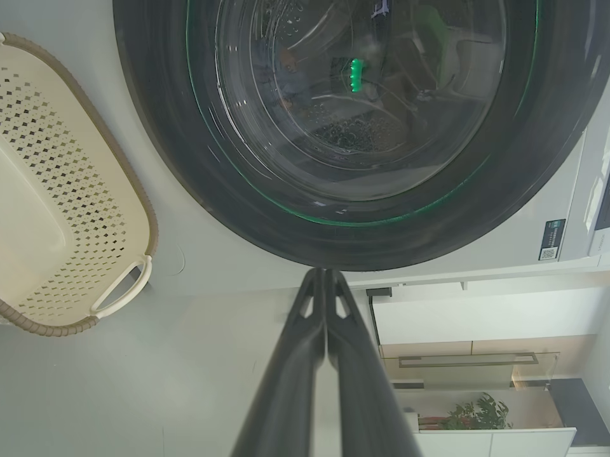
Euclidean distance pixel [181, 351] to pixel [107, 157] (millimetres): 523
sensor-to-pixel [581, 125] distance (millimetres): 268
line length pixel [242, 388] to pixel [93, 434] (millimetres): 619
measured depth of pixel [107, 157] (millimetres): 383
